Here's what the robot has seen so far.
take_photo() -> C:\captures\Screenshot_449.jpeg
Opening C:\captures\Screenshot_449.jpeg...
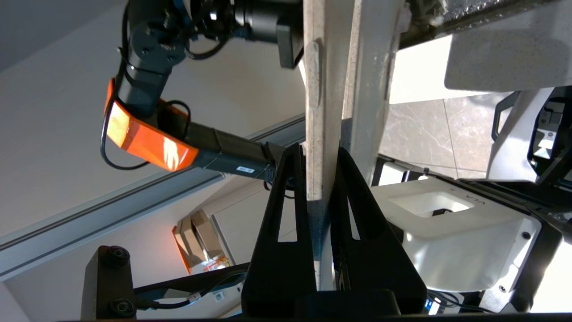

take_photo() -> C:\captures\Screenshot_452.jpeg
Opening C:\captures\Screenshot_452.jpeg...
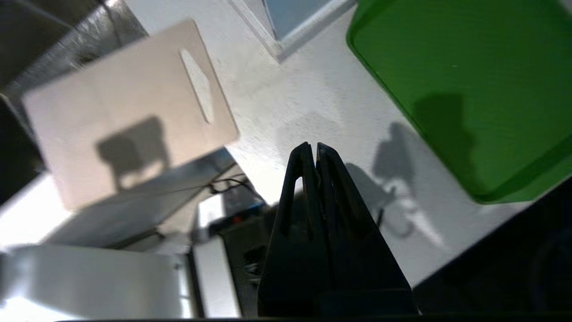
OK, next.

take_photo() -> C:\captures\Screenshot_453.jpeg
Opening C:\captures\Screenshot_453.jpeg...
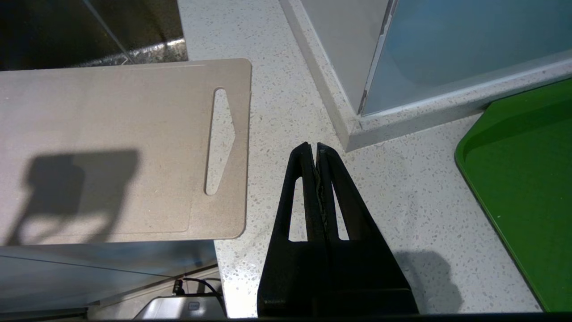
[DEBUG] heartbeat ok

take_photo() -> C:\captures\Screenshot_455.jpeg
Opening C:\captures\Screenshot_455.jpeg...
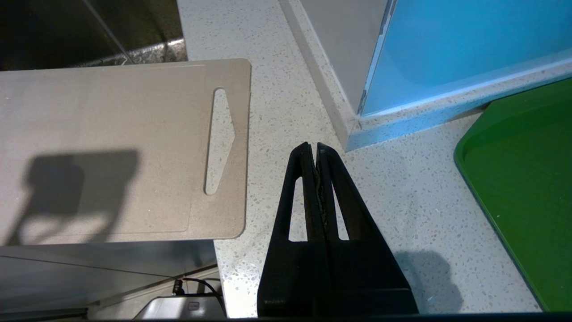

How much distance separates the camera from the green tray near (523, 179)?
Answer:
32.3 cm
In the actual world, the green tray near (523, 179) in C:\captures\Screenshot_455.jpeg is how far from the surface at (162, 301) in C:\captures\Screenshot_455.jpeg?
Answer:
97.8 cm
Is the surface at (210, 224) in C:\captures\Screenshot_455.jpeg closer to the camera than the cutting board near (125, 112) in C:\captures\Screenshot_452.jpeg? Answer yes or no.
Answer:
yes
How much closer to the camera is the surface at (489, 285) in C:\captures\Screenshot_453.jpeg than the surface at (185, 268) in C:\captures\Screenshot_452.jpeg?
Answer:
20.3 cm
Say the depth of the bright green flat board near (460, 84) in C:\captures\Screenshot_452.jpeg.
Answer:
48.5 cm
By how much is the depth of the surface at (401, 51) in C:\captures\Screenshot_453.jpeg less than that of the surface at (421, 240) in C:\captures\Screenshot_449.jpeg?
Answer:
9.7 cm
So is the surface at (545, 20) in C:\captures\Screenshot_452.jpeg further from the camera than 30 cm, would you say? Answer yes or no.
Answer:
yes
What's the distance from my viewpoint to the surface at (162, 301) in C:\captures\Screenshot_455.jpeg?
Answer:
90.3 cm
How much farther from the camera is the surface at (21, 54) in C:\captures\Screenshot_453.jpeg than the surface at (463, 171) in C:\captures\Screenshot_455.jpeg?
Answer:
35.6 cm
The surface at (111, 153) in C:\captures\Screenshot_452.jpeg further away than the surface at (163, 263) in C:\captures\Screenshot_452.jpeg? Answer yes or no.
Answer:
yes
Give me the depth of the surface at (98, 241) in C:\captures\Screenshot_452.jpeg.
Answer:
87.9 cm
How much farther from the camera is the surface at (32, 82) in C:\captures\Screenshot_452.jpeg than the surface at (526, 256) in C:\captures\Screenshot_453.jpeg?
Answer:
49.2 cm
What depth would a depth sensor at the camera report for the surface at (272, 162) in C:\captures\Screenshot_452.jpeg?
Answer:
52.5 cm
